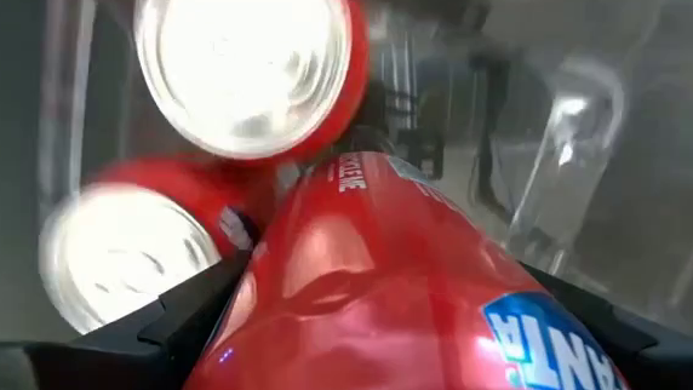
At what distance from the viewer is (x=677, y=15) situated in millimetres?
211

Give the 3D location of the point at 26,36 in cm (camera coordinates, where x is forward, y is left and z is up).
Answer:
(21.5, 18.0, 8.9)

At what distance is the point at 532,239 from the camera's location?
0.787ft

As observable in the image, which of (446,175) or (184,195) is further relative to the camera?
(446,175)

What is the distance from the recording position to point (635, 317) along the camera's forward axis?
0.070 metres

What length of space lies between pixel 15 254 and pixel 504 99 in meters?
0.318

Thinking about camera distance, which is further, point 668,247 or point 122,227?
point 668,247

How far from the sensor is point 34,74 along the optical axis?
22.0 centimetres

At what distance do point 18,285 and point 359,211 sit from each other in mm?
286

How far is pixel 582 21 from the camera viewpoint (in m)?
0.212

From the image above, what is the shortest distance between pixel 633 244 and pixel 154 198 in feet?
0.868

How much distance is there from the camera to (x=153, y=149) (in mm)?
229

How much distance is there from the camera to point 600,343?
6.4 cm

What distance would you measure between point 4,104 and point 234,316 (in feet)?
0.838

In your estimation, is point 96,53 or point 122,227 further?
point 96,53

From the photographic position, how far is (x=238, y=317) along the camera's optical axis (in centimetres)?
5.9

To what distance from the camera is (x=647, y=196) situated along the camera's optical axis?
23.3cm

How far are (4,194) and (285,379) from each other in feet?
0.926

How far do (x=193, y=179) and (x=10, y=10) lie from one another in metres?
0.197

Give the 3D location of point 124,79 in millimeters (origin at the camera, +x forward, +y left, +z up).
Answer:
(220, 127, 66)

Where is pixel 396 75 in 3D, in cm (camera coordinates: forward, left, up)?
(21.9, -2.7, 6.6)
